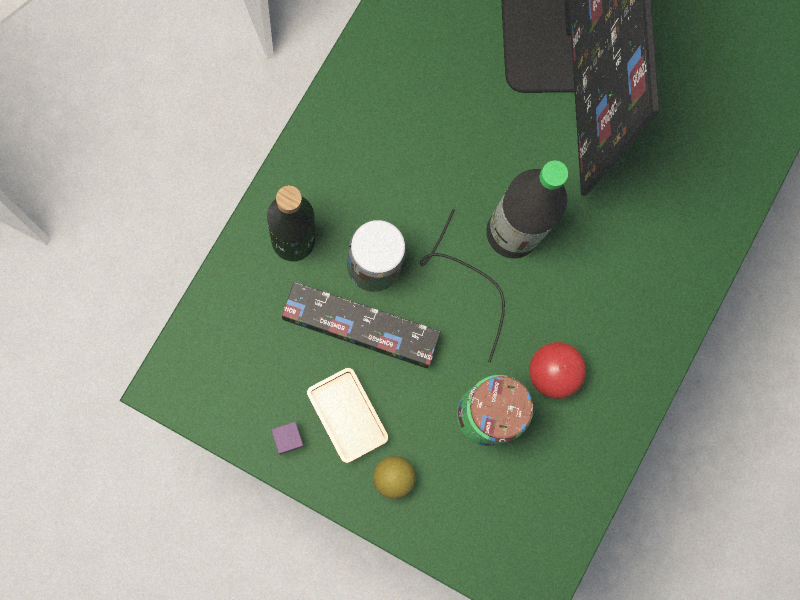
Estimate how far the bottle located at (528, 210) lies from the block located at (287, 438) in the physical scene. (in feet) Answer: The actual distance between the block located at (287, 438) and the bottle located at (528, 210) is close to 1.4 ft.
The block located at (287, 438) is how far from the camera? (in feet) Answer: The block located at (287, 438) sits 5.1 ft from the camera.
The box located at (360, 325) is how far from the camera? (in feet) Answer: Judging by eye, the box located at (360, 325) is 5.2 ft from the camera.
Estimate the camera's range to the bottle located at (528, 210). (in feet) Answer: The bottle located at (528, 210) appears at a camera distance of 4.7 ft.
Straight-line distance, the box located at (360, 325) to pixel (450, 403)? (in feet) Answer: The box located at (360, 325) and pixel (450, 403) sit about 0.5 ft from each other.
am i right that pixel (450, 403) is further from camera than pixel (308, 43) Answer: No
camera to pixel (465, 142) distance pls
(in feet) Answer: Pixel (465, 142) is at a depth of 5.5 ft.
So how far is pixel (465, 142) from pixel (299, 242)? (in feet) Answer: Going straight from pixel (465, 142) to pixel (299, 242) covers 1.0 ft.
